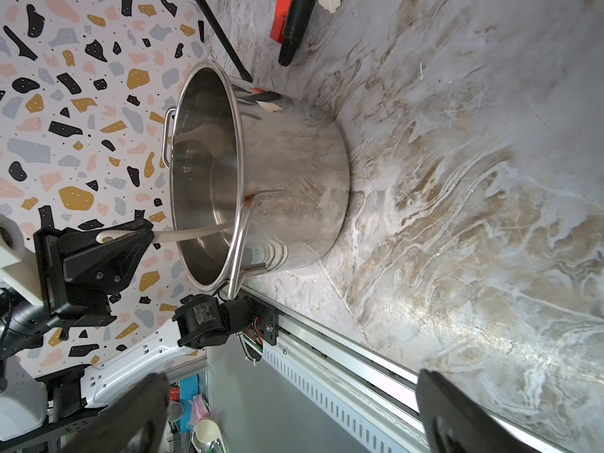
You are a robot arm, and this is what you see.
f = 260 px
<question>Current distance from fingertips to the shiny steel pot at [291, 164] in cm? Format: JSON</question>
<answer>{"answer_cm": 22.4}</answer>
